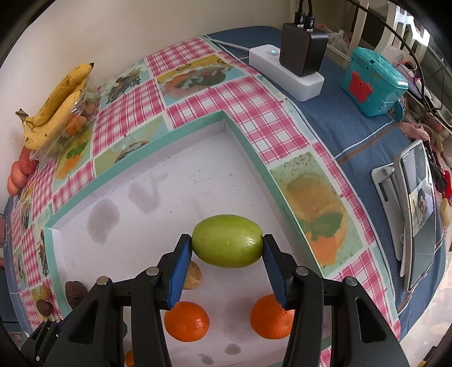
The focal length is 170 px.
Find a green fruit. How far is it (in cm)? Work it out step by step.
Location: (223, 240)
Endpoints: (191, 241), (262, 241)
Size in pixels = 262 - 191 = 71 px
Real size: about 4.5 cm
Distance = focal length * real size / size in pixels = 170 * 4.5 / 71 = 10.8 cm
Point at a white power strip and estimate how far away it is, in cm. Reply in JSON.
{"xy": [264, 58], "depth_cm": 17.6}
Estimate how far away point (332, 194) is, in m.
0.141
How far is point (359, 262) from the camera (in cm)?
11.8
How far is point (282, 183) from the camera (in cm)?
15.0
